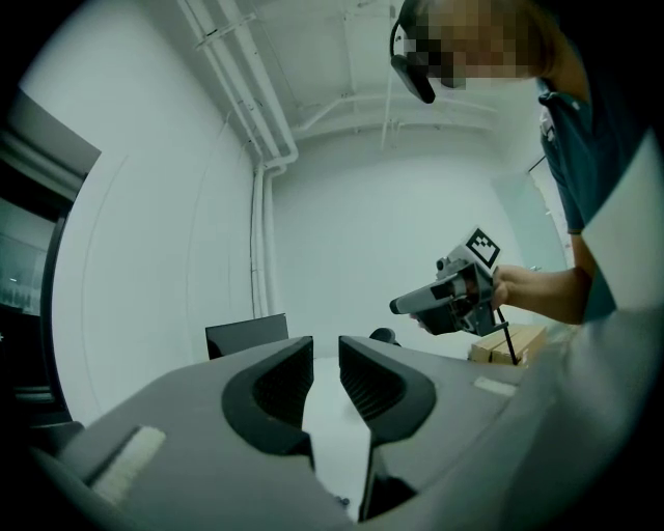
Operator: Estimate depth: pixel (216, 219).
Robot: Its depth is about 0.84 m.
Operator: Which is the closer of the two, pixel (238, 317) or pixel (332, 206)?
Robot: Going with pixel (238, 317).
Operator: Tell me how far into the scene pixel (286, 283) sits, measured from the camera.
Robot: That's 1.44 m.
